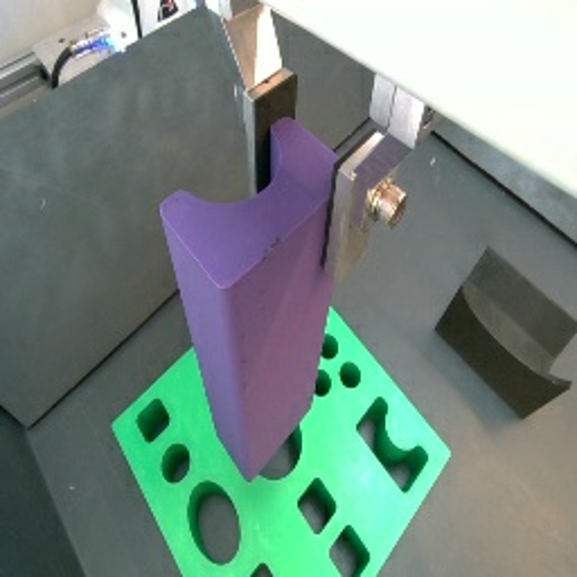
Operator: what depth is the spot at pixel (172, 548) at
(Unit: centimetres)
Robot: 29.1 centimetres
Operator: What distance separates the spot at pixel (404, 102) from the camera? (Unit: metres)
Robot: 0.100 metres
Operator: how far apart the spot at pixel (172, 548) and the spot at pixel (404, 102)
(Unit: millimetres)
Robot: 305 millimetres
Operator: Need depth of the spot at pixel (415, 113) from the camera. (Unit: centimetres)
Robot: 9.9 centimetres
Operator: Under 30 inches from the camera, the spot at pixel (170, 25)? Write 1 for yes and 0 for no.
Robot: 1
